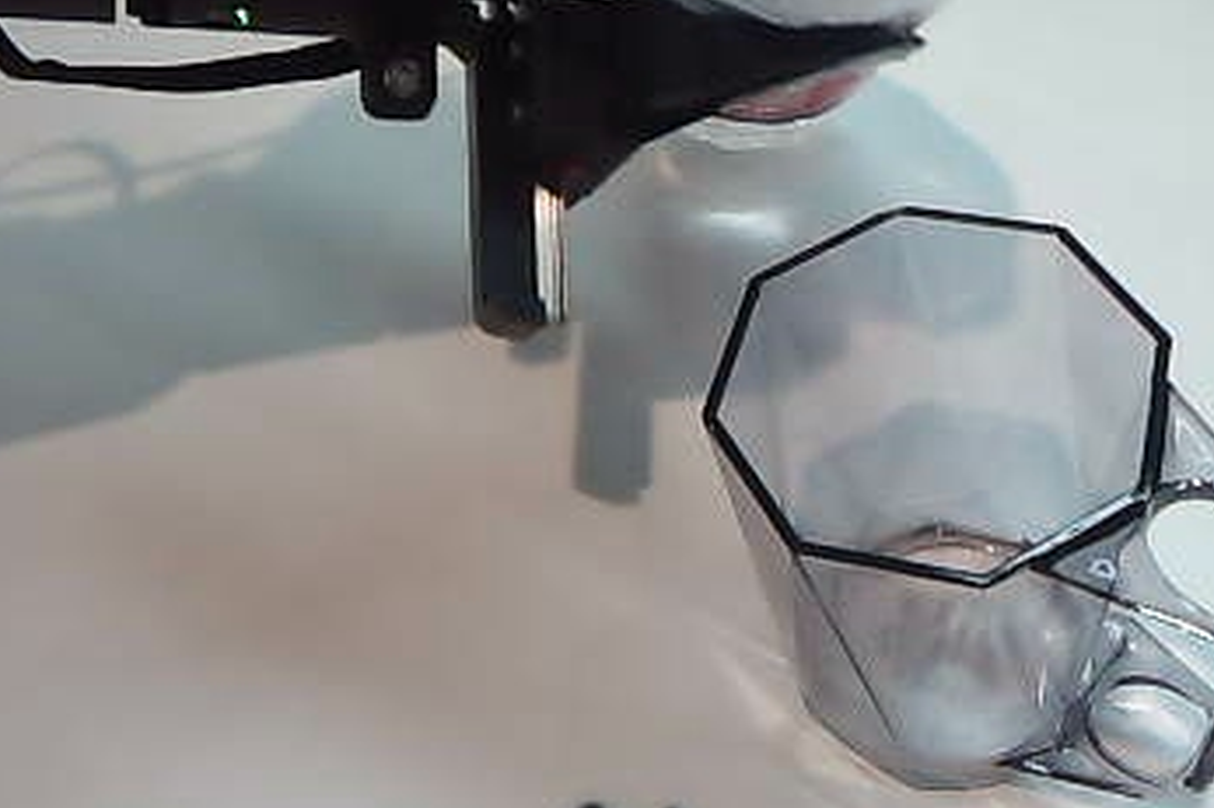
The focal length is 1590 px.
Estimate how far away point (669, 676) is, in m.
0.357
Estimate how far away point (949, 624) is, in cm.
25.6
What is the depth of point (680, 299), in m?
0.428
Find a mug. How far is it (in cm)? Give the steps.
Location: (963, 456)
Edges: (810, 250), (1171, 800)
Span in pixels = √((1171 - 810)² + (800 - 250)²) = 658 px
Real span ≈ 13.1 cm
Depth = focal length × real span / span in pixels = 1590 × 13.1 / 658 = 31.7 cm
